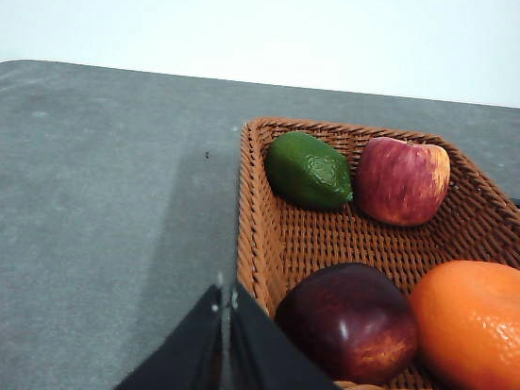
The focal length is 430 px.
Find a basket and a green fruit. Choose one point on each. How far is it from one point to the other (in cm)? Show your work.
Basket: at (288, 241), depth ≈ 33.3 cm
Green fruit: at (307, 172), depth ≈ 35.0 cm
Difference in the image plane ≈ 5.7 cm
Depth difference = 35.0 - 33.3 = 1.7 cm
Straight-line distance = √(difference in the image plane² + depth difference²) = √(5.7² + 1.7²) = 5.9 cm
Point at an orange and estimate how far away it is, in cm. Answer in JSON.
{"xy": [466, 301], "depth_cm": 21.4}
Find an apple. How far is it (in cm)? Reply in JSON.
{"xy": [346, 316], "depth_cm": 19.7}
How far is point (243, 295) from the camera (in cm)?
11.6
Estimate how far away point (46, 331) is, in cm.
25.5
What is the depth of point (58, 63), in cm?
71.6
